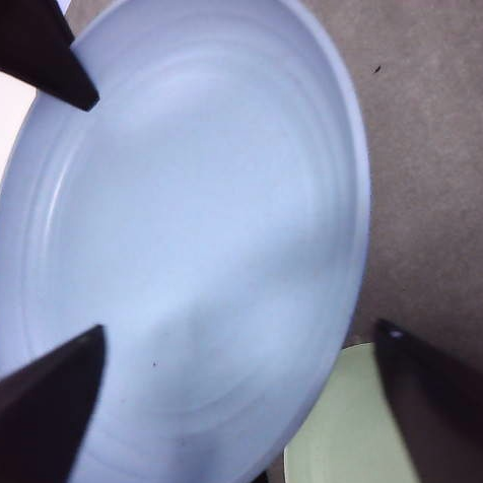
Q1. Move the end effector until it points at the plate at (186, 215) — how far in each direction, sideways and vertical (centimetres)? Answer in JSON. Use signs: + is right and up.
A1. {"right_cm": -2.2, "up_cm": 1.8}

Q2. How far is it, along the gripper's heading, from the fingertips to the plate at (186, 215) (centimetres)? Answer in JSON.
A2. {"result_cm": 6.8}

